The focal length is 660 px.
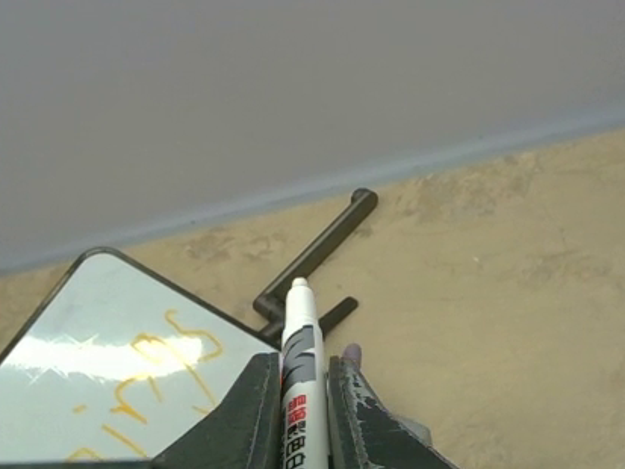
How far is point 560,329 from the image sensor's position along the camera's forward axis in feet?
1.948

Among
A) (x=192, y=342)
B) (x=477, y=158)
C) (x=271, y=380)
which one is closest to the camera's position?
(x=271, y=380)

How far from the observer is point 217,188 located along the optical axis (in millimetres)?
839

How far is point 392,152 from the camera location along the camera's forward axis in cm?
80.1

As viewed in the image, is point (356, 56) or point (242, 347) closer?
point (242, 347)

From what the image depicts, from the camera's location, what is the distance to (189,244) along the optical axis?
83.3 centimetres

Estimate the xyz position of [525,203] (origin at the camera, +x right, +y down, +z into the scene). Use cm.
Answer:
(23.0, -3.3, 70.9)

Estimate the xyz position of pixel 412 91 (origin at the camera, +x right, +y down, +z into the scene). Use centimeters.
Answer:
(11.2, -15.9, 74.1)

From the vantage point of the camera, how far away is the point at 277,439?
0.296 ft

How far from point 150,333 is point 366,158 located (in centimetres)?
37.2

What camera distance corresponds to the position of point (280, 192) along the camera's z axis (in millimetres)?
837

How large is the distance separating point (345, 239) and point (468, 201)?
14.3 cm

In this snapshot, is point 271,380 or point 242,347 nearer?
point 271,380

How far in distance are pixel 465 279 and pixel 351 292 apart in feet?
0.391

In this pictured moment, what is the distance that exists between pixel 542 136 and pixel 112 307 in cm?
51.9

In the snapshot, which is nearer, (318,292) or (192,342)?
(192,342)

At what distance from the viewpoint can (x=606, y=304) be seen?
59.7cm

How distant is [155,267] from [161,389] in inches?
12.53

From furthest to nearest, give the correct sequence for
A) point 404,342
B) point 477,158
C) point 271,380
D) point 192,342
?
point 477,158 → point 404,342 → point 192,342 → point 271,380

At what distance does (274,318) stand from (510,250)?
0.828ft

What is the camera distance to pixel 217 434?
92 mm

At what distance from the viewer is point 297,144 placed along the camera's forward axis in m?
0.790

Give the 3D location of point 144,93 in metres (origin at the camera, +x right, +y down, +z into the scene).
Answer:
(-0.187, -0.157, 0.737)
